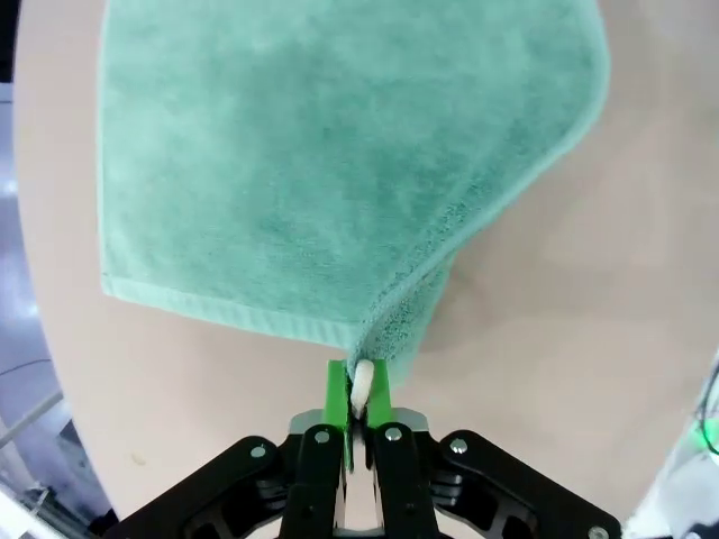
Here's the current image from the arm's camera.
[INFO] pixel <114, 460> depth estimate (cm): 38.1
[INFO] distance camera to pixel <302, 291> (cm): 25.2
[INFO] pixel <467, 177> distance from lens (cm): 20.9
[INFO] pixel <38, 434> depth from viewpoint (cm): 200.9
[INFO] pixel <251, 49> observed depth (cm): 20.8
[INFO] pixel <363, 243> distance from lens (cm): 23.4
